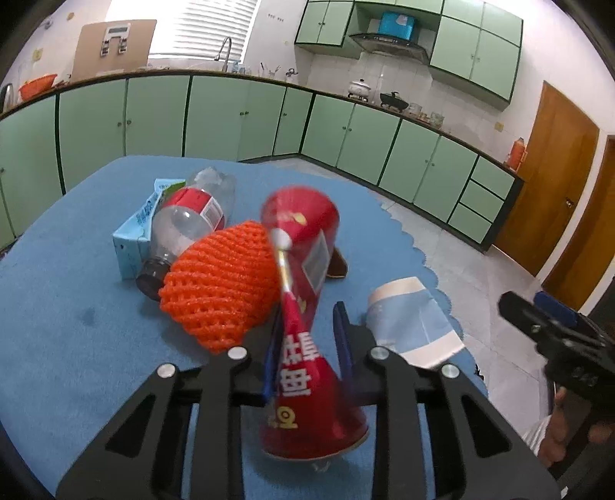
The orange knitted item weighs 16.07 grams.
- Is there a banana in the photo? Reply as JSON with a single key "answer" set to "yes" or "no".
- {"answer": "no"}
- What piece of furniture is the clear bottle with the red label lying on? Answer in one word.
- Table
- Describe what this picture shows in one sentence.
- A black gripper is at a red item with white writing over a blue-covered table that also holds a clear bottle, an orange knitted item and light blue items, with green kitchen cabinets behind.
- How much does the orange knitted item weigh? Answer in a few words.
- 16.07 grams
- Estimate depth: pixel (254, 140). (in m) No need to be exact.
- 1.8 m.
